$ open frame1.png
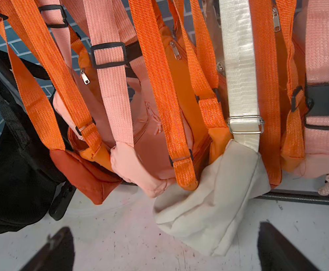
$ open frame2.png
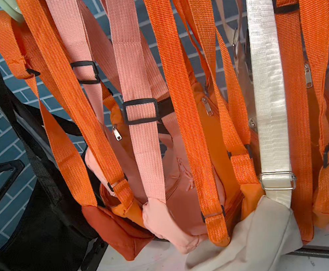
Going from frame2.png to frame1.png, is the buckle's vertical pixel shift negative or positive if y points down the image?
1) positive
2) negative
2
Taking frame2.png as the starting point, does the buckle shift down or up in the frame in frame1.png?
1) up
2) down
1
